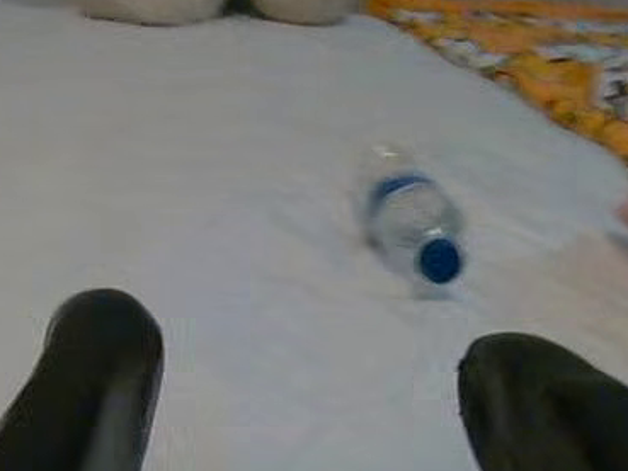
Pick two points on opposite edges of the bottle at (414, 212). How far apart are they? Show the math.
Real size ≈ 6.5 cm
Edge pixels: (373, 246), (442, 190)
Size in the image = sqrt((442 - 373)^2 + (246 - 190)^2) = 89 px
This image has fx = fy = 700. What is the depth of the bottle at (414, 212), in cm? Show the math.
Distance = focal length * real size / size in the image = 700 * 6.5 / 89 = 51.1 cm
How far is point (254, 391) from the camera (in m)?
0.39
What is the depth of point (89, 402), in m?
0.07
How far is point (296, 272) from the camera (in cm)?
50.0
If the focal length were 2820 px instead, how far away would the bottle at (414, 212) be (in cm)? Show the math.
Distance = focal length * real size / size in the image = 2820 * 6.5 / 89 = 206.0 cm
